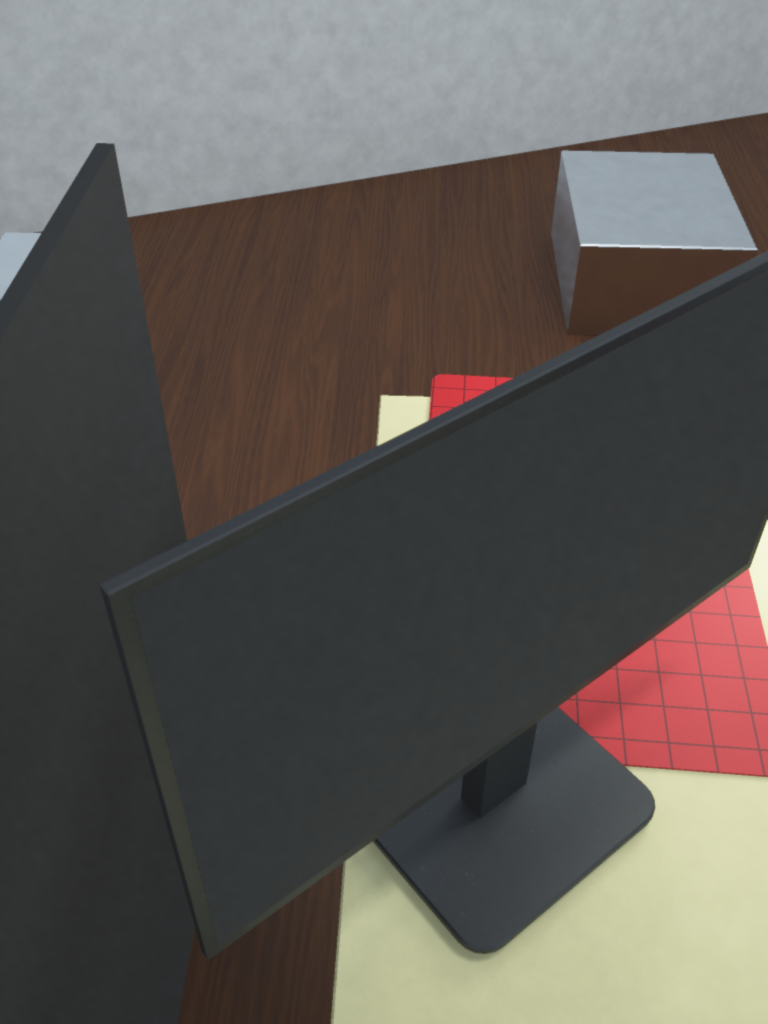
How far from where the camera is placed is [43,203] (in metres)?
3.413

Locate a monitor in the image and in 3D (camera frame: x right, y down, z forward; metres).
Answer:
[450,628], at (0.041, 0.072, 0.619)

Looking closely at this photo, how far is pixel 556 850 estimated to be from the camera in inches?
33.02

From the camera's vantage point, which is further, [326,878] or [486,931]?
[326,878]

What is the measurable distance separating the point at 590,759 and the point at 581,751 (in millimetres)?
11

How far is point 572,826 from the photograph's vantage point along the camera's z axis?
855 millimetres

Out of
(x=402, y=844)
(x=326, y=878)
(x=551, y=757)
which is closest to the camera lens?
(x=402, y=844)

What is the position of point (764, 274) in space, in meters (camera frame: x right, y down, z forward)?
(0.237, -0.148, 0.626)

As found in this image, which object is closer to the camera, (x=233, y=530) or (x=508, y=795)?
(x=233, y=530)

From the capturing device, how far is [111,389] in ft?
3.727

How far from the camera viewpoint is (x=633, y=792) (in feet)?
2.883

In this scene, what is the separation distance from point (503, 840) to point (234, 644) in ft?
1.475

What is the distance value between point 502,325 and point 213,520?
3.782ft

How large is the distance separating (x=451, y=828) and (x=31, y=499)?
0.472 meters

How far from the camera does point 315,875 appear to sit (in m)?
0.691

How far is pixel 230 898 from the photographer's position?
62.9 cm

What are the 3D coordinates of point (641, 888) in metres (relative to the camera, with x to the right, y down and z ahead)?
(0.212, 0.310, 0.828)

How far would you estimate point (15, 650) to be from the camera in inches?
34.81
